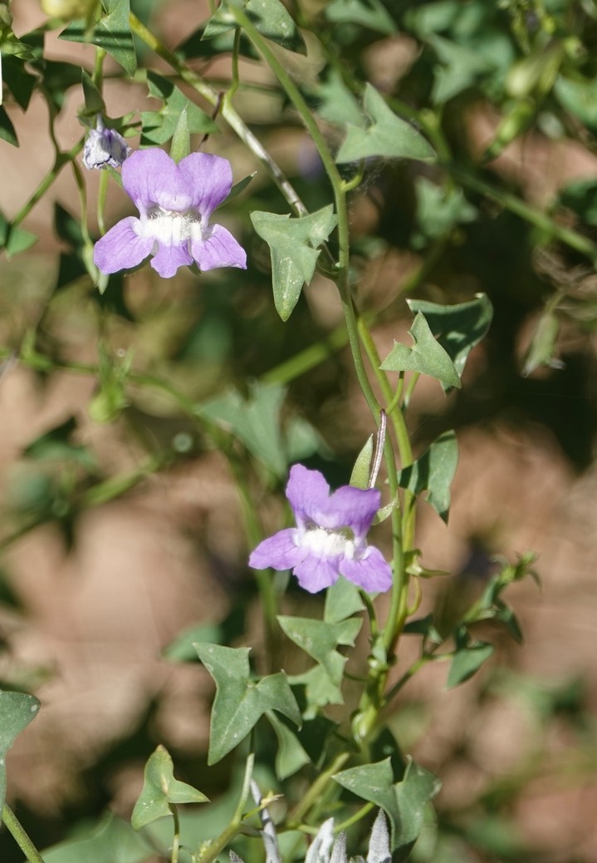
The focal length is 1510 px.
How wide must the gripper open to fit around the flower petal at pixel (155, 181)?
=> ~0.9 cm
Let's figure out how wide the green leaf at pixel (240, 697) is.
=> ~1.4 cm
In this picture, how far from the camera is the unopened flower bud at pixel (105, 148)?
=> ~23.2 cm
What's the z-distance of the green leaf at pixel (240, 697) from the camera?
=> ~23.5 cm
